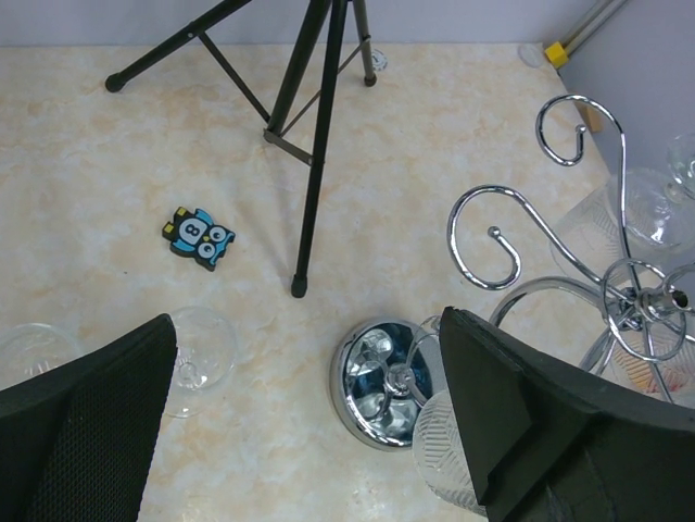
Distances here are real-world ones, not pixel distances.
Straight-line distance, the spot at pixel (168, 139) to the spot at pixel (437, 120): 39.6 cm.
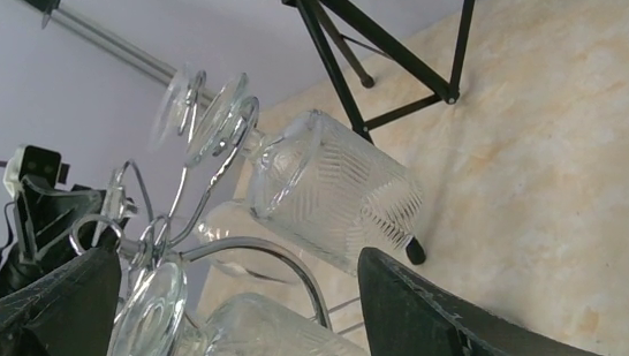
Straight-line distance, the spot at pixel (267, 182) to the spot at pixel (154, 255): 9.7 cm.
